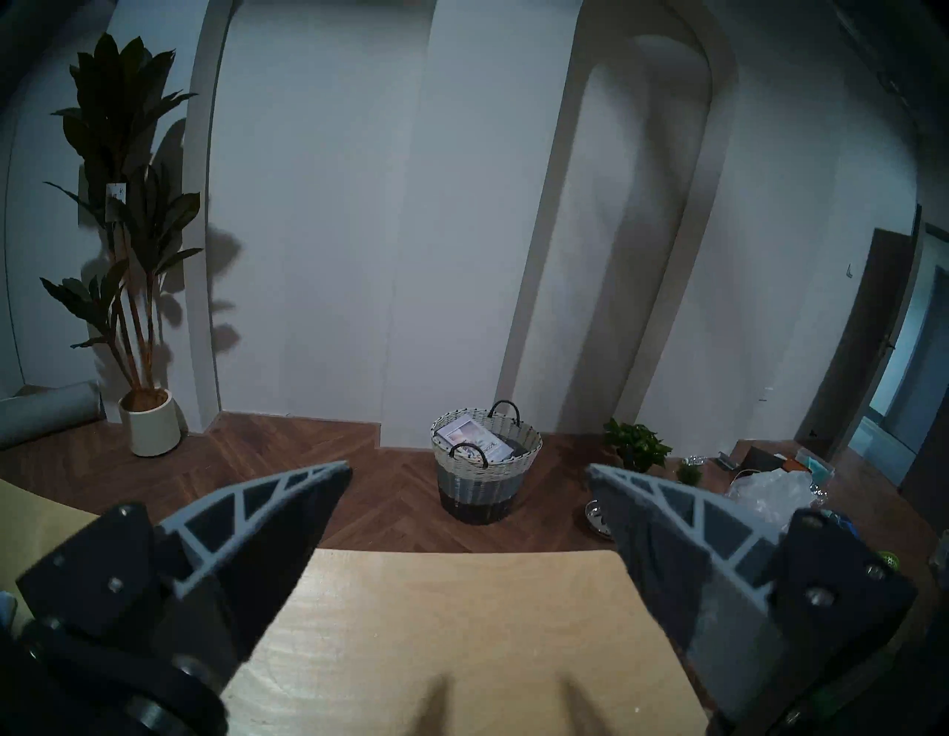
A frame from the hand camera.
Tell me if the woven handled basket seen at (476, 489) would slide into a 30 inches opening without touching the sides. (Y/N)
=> Y
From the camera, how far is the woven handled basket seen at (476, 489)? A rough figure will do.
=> Somewhere near 1.23 meters.
